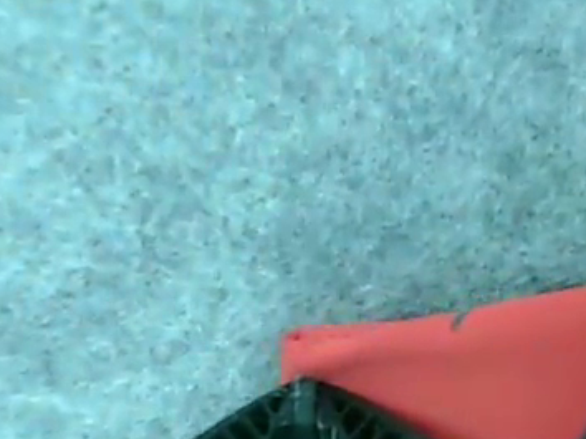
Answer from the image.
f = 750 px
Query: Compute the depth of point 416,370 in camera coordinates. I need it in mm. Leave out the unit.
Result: 116
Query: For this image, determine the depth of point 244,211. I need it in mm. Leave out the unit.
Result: 130
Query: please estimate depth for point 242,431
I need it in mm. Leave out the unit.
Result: 109
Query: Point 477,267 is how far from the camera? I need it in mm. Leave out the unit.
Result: 127
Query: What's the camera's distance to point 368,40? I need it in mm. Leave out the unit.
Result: 124
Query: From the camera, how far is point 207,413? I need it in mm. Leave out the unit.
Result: 134
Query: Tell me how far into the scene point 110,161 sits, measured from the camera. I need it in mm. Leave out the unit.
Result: 130
